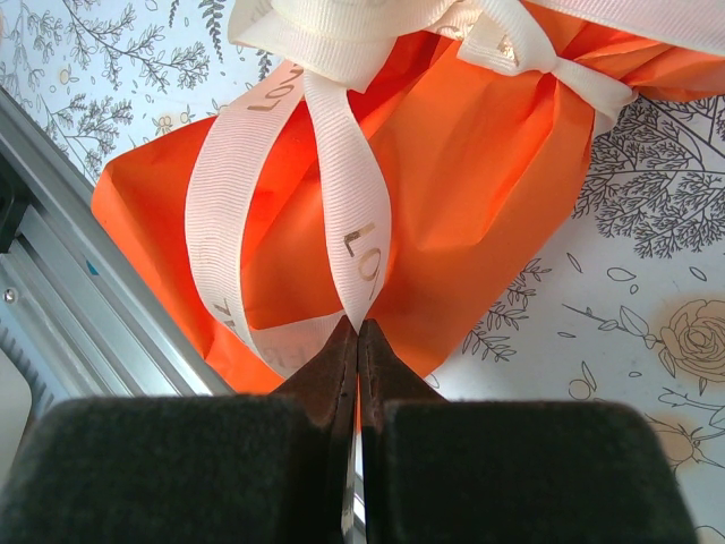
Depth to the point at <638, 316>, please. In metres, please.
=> Roughly 0.153 metres from the viewpoint.
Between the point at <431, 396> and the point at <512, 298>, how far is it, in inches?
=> Close to 3.8 inches.
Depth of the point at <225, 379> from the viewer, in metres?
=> Close to 0.174 metres.
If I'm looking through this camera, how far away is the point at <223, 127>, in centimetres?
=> Maybe 12.3 centimetres.
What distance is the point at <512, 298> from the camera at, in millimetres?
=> Estimated at 170 millimetres.
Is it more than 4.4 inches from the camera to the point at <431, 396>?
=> No.
